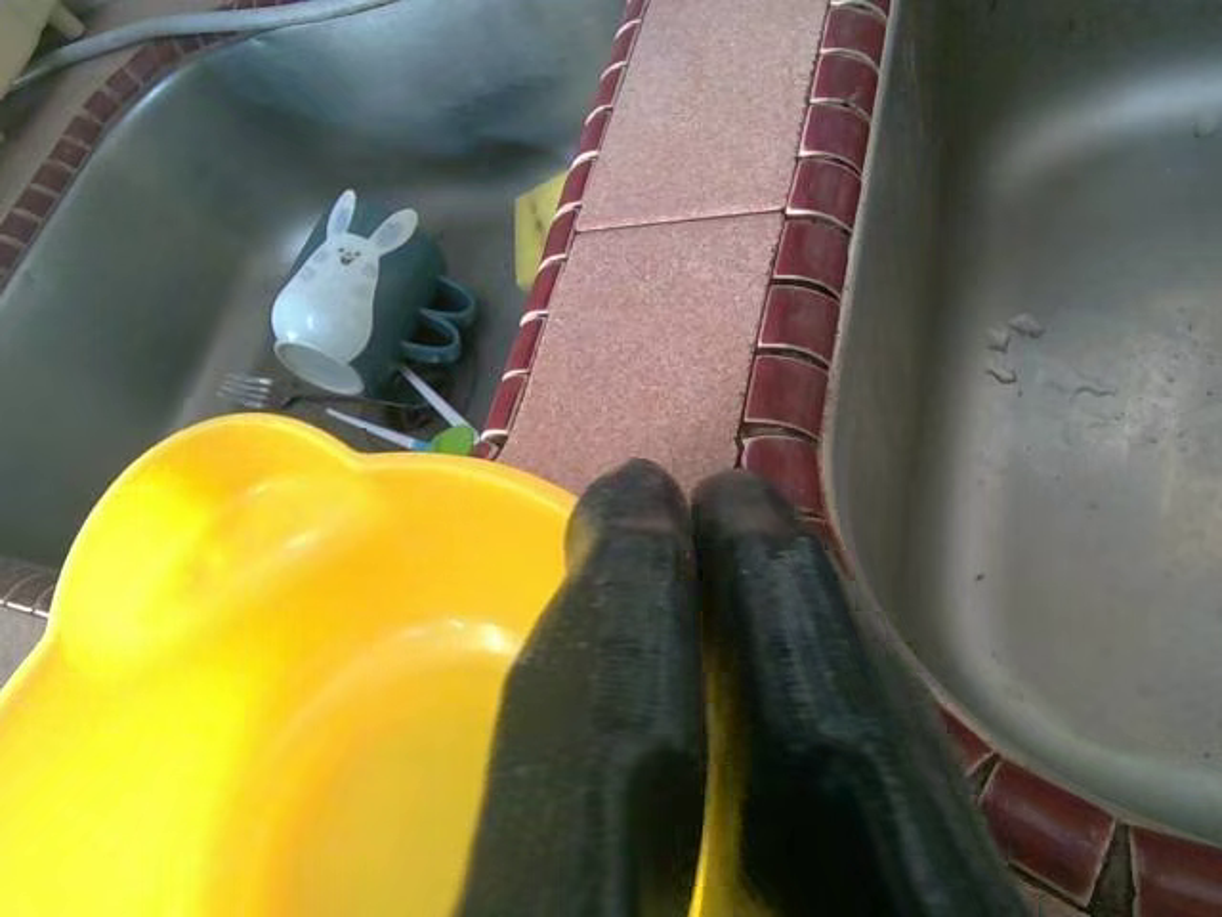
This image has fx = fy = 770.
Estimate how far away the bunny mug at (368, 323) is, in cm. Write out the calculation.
True size ~ 10.6 cm
Edges: (332, 391), (418, 233)
Size in pixels = sqrt((418 - 332)**2 + (391 - 233)**2) = 180 px
Depth = focal length * true size / size in pixels = 770 * 10.6 / 180 = 45.3 cm
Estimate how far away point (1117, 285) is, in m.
0.307
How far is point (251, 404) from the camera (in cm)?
52.6
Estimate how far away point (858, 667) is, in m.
0.061
